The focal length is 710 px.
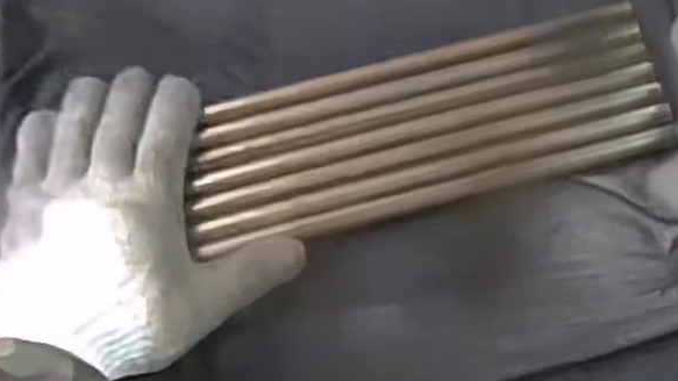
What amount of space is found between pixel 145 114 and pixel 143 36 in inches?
2.70

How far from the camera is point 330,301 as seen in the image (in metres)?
0.382

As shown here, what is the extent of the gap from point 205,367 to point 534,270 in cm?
18.2

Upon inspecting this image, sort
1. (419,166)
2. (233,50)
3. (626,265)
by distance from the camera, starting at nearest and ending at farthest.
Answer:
(626,265), (419,166), (233,50)

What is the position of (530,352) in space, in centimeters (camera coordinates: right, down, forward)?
(9.9, 8.3, 35.1)

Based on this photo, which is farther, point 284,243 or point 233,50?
point 233,50

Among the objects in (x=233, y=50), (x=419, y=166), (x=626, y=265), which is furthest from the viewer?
(x=233, y=50)

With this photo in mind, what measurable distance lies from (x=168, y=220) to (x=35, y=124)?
0.119 meters

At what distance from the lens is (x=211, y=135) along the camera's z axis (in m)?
0.422

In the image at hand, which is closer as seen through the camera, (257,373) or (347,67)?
(257,373)

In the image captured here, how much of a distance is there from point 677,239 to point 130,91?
325 mm

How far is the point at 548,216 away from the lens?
0.378 m

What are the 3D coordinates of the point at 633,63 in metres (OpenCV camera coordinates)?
(0.171, -0.074, 0.392)

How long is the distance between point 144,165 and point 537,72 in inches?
8.99

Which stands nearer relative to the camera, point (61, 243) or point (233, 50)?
point (61, 243)

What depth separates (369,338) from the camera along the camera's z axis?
37.1 cm

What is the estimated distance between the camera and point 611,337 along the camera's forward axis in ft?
1.147

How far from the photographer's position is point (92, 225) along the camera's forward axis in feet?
1.217

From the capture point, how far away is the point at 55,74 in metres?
0.467

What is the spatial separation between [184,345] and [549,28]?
0.275 m

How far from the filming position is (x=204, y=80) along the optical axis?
443mm

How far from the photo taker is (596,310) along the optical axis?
14.03 inches

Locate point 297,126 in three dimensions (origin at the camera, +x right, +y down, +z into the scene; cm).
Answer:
(-2.3, -3.8, 42.6)
